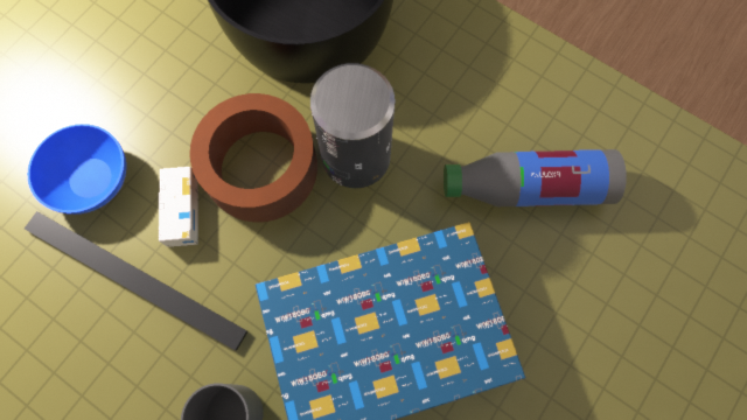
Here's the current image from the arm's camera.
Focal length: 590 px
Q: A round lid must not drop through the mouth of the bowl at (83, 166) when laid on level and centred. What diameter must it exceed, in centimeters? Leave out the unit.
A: 8.2
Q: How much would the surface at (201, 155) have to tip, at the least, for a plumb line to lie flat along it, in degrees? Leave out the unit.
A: 90
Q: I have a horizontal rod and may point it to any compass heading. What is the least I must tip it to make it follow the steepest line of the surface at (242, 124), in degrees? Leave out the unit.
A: 90
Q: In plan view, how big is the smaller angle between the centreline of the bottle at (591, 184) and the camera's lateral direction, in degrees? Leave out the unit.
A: 2
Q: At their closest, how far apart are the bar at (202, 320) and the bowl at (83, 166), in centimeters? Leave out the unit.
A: 1.5
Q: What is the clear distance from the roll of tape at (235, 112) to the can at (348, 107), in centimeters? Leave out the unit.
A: 0.5
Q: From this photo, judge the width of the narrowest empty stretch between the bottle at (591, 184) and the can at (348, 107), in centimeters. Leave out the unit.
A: 5.1
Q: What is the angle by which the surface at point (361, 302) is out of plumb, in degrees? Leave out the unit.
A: 90
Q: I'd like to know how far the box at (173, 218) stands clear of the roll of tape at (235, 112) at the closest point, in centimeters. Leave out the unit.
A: 0.6
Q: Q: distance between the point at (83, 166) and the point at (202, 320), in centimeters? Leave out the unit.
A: 19.5
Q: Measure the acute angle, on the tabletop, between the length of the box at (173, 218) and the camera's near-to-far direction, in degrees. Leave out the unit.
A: 6
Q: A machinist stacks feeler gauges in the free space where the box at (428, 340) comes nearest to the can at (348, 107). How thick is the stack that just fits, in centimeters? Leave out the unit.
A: 7.1
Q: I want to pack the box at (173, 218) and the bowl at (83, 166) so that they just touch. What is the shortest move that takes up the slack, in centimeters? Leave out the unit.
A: 3.1
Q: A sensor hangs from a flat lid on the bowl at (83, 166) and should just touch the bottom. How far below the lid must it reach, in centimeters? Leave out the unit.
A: 2.9
